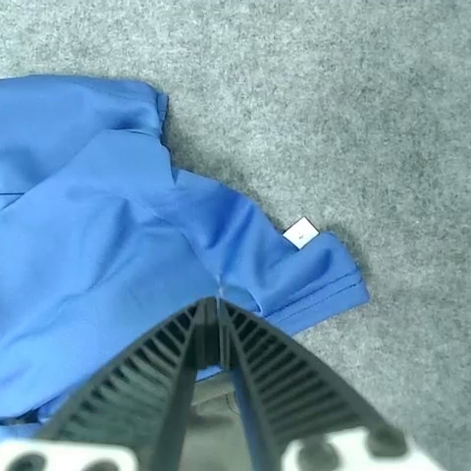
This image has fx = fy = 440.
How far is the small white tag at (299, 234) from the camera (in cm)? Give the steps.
Real span ~ 1.6 cm
Opposite edges: (291, 243), (311, 223)
Span in pixels = sqrt((311 - 291)**2 + (243 - 223)**2) = 28 px
Distance = focal length * real span / span in pixels = 440 * 1.6 / 28 = 25.1 cm
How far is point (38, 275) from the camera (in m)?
0.228
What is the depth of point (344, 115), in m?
0.252
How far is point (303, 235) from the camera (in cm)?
25.2
